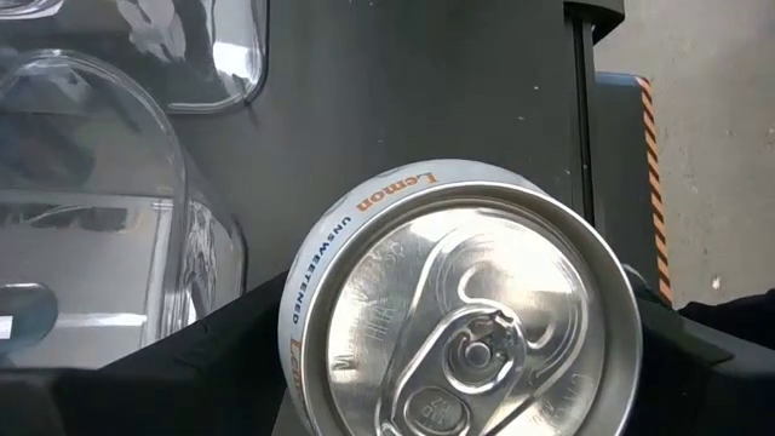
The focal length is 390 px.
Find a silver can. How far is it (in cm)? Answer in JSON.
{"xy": [458, 332], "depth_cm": 6.6}
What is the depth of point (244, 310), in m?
0.079
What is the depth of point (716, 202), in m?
1.199
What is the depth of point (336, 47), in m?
0.206
